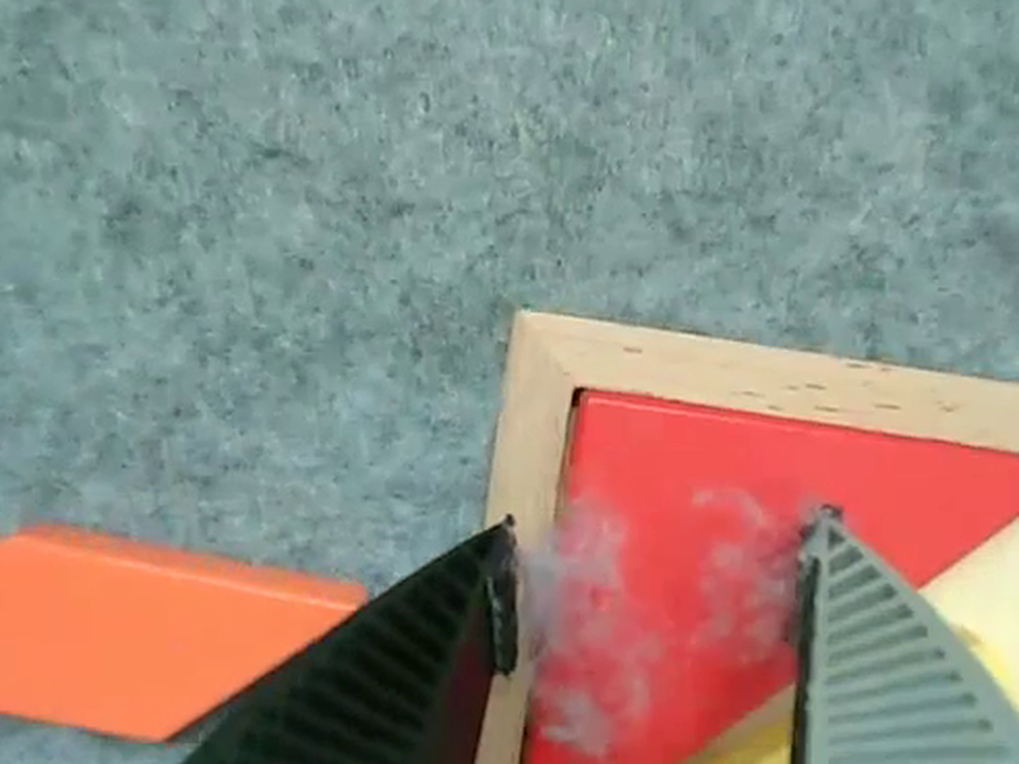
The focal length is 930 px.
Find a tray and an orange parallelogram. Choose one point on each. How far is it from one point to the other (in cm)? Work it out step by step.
Tray: at (539, 423), depth ≈ 13.4 cm
Orange parallelogram: at (110, 609), depth ≈ 12.8 cm
Difference in the image plane ≈ 6.3 cm
Depth difference = 13.4 − 12.8 = 0.6 cm
Total distance = √(difference in the image plane² + depth difference²) = √(6.3² + 0.6²) = 6.3 cm
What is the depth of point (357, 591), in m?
0.14
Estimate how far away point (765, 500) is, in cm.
13.0
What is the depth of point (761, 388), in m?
0.13
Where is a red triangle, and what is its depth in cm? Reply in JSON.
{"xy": [792, 506], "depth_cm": 13.0}
